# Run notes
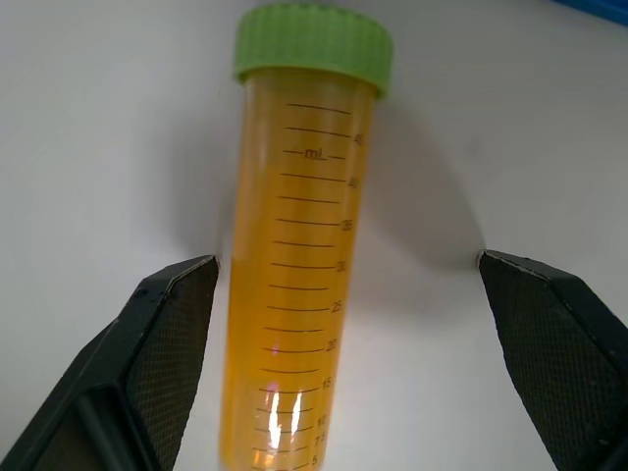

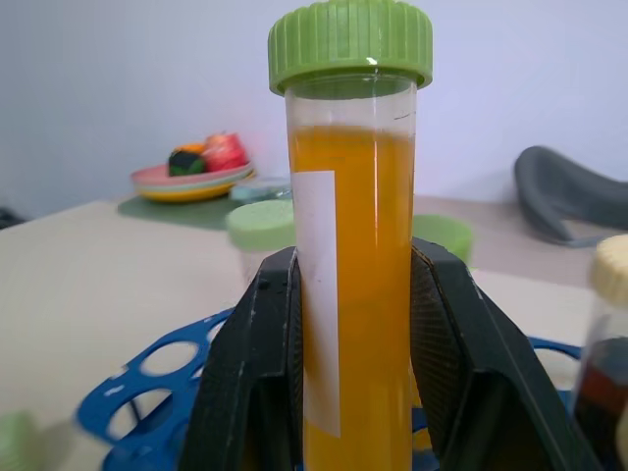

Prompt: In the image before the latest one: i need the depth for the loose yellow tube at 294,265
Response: 8.1 cm

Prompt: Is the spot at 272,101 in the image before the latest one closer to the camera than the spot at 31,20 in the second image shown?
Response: Yes

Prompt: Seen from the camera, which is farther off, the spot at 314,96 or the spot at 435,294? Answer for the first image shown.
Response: The spot at 435,294

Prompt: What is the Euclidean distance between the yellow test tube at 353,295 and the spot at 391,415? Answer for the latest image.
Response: 3.0 cm

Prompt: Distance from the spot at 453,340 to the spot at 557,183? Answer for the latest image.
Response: 42.2 cm

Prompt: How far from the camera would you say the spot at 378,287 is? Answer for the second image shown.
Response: 7.6 cm

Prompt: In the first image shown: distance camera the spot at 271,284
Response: 8.2 cm

